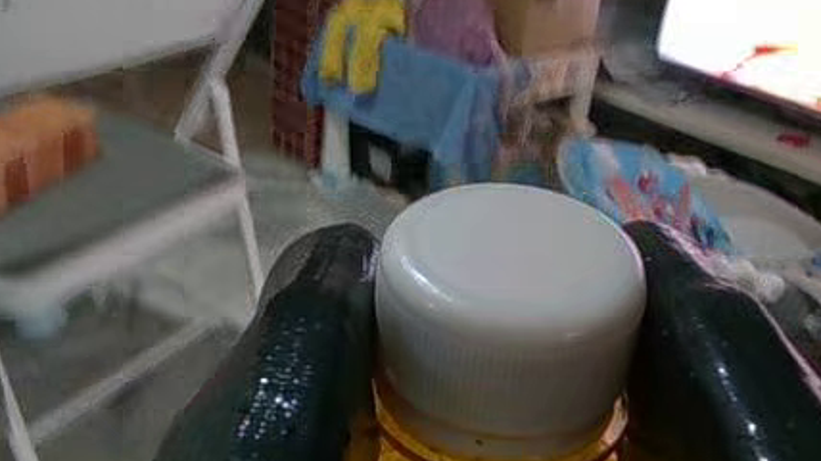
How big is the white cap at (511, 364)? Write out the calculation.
True span: about 3.1 cm
Endpoints: (511, 187), (511, 460)
Span in pixels = 460 - 187 = 273 px
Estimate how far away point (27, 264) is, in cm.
83.6
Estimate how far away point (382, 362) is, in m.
0.080
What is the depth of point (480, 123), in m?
1.608
